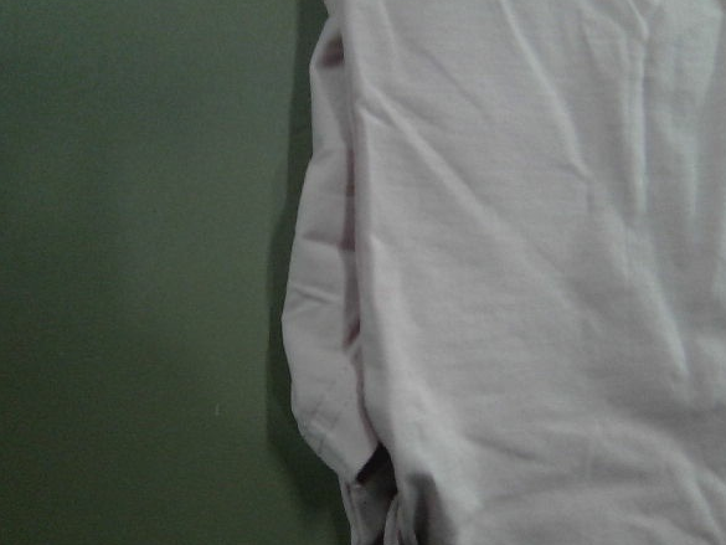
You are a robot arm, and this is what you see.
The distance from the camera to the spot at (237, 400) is 16.6 cm.
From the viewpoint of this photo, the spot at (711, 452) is 17.2 cm away.
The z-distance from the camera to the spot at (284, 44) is 18.2 cm.
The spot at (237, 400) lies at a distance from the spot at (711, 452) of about 14.1 cm.
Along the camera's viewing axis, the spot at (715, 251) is 18.1 cm out.
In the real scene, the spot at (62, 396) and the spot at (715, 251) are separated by 20.0 cm, point to point.
